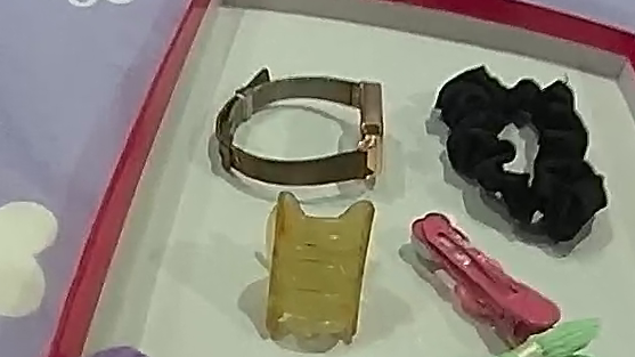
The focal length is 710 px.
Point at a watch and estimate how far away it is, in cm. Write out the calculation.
Location: (353, 164)
Opposite edges: (215, 120), (382, 140)
Apparent size = sqrt((382 - 215)**2 + (140 - 120)**2) = 168 px
True size ~ 6.0 cm
Depth = focal length * true size / apparent size = 710 * 6.0 / 168 = 25.4 cm
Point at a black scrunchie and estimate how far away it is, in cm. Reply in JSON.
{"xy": [550, 201], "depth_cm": 23.7}
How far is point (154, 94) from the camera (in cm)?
22.5
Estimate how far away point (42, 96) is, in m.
0.238
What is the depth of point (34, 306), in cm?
19.0
